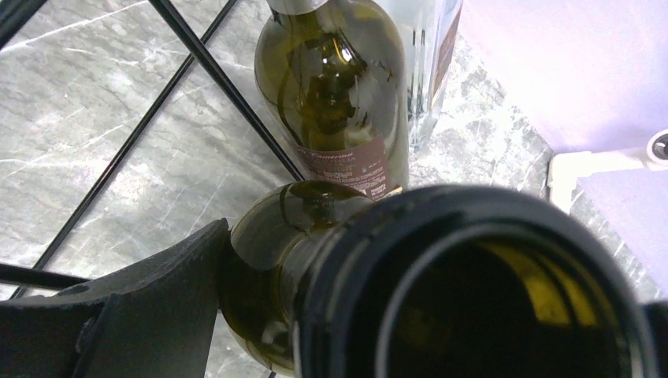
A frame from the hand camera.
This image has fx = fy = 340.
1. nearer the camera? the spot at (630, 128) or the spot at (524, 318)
the spot at (524, 318)
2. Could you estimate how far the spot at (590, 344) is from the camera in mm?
48 millimeters
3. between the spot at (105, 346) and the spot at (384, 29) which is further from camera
the spot at (384, 29)
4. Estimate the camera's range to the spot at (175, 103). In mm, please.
273 millimeters
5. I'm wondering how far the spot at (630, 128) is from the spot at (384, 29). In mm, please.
419 millimeters
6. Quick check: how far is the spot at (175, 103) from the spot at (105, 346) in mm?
244 millimeters
